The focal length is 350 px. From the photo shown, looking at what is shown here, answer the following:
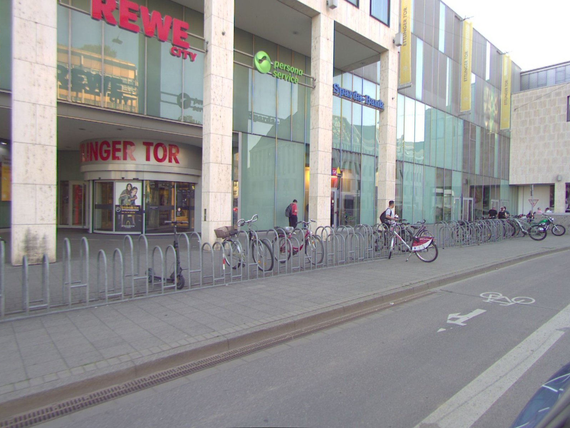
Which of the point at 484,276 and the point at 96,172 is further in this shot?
the point at 96,172

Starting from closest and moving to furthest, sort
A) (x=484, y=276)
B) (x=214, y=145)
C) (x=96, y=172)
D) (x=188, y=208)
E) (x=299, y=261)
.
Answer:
1. (x=484, y=276)
2. (x=299, y=261)
3. (x=214, y=145)
4. (x=96, y=172)
5. (x=188, y=208)

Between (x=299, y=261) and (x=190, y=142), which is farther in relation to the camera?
(x=190, y=142)

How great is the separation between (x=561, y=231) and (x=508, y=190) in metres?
24.9

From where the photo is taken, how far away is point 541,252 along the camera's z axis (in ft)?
39.0

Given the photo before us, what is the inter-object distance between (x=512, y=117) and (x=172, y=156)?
39.9m

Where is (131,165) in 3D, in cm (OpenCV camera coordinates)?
(-672, -203, 1513)

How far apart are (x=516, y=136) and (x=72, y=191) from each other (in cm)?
4352

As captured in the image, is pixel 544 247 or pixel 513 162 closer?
pixel 544 247

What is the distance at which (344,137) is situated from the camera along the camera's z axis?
2084 centimetres

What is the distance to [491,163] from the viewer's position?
42.0 meters

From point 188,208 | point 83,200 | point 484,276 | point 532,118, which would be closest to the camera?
point 484,276

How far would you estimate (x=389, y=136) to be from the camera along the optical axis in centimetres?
1798

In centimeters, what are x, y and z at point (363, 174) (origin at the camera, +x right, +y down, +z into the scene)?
(484, -234, 2215)

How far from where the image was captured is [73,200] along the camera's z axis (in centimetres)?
2012

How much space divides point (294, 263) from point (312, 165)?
711 cm

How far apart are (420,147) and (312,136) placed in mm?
15044

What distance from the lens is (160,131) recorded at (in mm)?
14120

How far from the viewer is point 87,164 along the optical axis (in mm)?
15568

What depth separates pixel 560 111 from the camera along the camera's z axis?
37.3 metres

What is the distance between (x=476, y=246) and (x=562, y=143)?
3307 centimetres

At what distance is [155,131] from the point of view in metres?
14.0

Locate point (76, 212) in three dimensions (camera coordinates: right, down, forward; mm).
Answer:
(-12275, -77, 20274)
